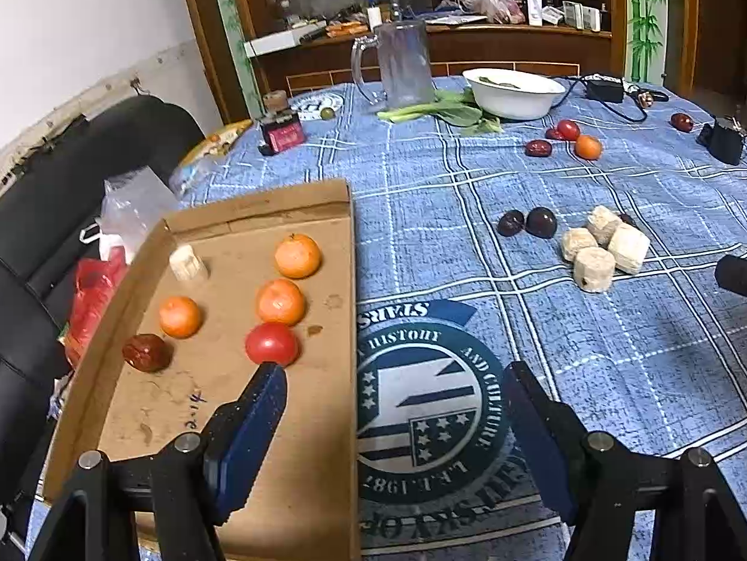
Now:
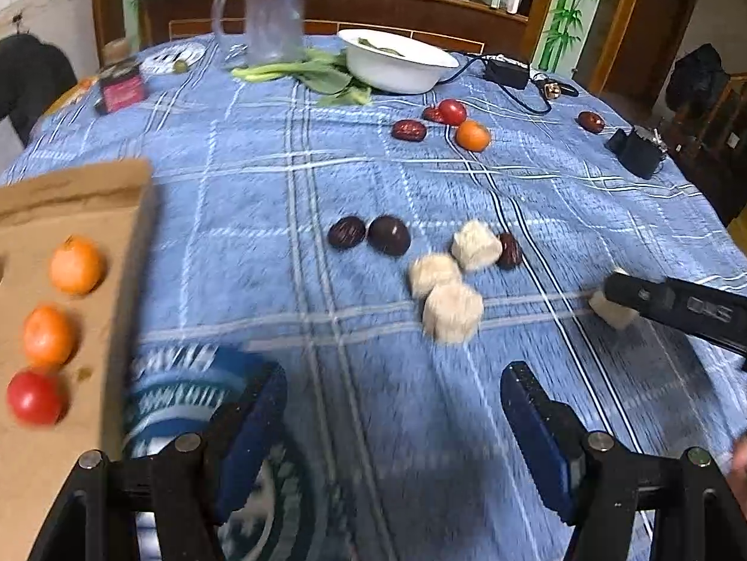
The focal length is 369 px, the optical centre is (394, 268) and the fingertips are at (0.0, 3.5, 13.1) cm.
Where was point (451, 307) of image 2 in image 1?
[593, 261]
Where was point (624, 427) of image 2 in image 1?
[729, 349]
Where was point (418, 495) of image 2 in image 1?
[585, 384]
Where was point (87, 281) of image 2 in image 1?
[309, 267]
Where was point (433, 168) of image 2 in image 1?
[563, 175]
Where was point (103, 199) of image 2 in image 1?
[304, 213]
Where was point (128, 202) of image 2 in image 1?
[331, 214]
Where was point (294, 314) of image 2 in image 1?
[483, 278]
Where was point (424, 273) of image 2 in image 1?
[571, 240]
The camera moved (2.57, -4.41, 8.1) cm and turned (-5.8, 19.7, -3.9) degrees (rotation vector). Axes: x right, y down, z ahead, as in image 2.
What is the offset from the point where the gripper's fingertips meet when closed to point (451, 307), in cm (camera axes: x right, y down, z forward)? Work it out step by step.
In image 1: (593, 261)
Lens distortion: large, but it has little effect on this depth
With the camera's turn undone = (593, 261) rotated by (5.8, -19.7, 3.9) degrees = (452, 234)
Disparity in y = 234 - 307 = -73 px
Pixels from centre = 234 - 268 = -34 px
Depth = (focal length * move down - pixels from centre * move ahead) / disparity = (369 * (-4.41) - (-34) * 8.1) / (-73) = (-1627.29 - (-275.4)) / (-73) = -1351.89 / (-73) = 18.5 cm
Right of the camera = (x - centre x) * depth / focal length = (451 - 394) * 18.5 / 369 = 2.9 cm
Down from the camera = (y - centre y) * depth / focal length = (307 - 268) * 18.5 / 369 = 2.0 cm
Offset = (right, down, depth) - fingertips = (2.9, 2.0, 18.5) - (0.0, 3.5, 13.1) = (2.9, -1.5, 5.4) cm
Is that point where the fingertips would close? no
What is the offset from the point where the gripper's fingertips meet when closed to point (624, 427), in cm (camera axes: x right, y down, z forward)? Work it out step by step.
In image 1: (729, 349)
Lens distortion: large, but it has little effect on this depth
With the camera's turn undone = (729, 349) rotated by (5.8, -19.7, 3.9) degrees = (540, 312)
Disparity in y = 312 - 427 = -115 px
Pixels from centre = 312 - 268 = 44 px
Depth = (focal length * move down - pixels from centre * move ahead) / disparity = (369 * (-4.41) - 44 * 8.1) / (-115) = (-1627.29 - 356.4) / (-115) = -1983.69 / (-115) = 17.2 cm
Right of the camera ≈ 13.6 cm
Down from the camera ≈ 9.3 cm
Offset = (right, down, depth) - fingertips = (13.6, 9.3, 17.2) - (0.0, 3.5, 13.1) = (13.6, 5.8, 4.1) cm
Is that point where the fingertips would close? no
